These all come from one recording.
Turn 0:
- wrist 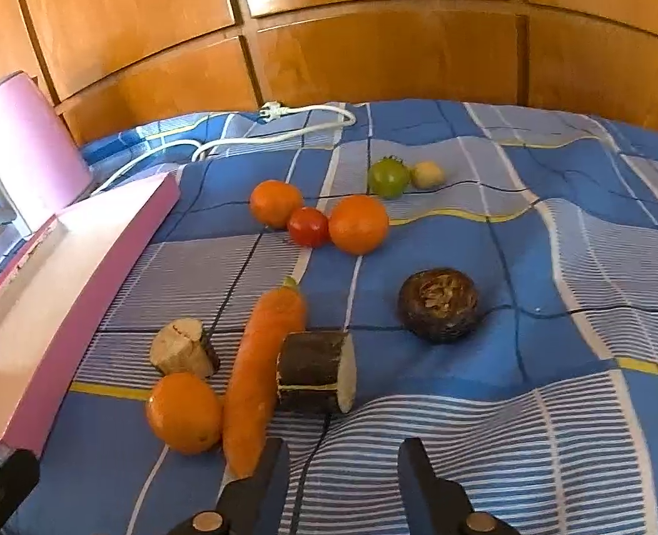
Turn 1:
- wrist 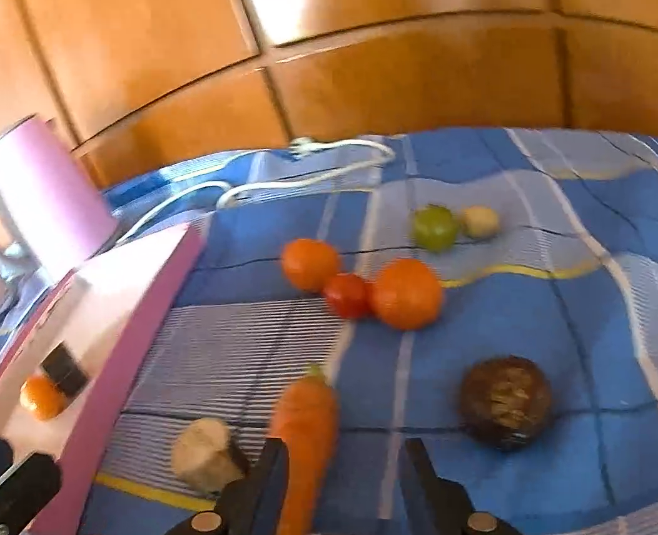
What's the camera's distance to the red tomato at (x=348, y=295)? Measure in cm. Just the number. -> 22
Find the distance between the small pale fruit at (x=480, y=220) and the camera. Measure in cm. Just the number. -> 26
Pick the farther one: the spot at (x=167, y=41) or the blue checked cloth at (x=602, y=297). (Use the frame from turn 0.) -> spot at (x=167, y=41)
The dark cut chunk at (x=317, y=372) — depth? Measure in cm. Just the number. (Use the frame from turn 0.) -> 15
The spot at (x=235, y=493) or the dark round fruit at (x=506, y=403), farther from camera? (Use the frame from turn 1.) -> dark round fruit at (x=506, y=403)
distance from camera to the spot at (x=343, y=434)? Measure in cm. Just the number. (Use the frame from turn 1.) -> 16
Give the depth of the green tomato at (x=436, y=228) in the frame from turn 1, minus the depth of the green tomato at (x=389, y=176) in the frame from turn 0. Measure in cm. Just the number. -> -4
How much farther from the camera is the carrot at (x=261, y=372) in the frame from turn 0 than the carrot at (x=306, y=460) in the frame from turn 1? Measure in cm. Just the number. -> 3
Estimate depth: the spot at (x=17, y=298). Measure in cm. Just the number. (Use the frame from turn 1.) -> 54
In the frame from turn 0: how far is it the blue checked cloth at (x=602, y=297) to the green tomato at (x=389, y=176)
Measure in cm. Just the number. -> 18
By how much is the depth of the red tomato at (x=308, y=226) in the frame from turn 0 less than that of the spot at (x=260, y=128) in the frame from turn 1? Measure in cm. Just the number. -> 28
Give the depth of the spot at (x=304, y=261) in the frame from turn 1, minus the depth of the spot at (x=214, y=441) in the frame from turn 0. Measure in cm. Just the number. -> 10
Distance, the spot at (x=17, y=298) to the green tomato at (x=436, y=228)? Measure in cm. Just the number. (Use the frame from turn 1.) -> 71
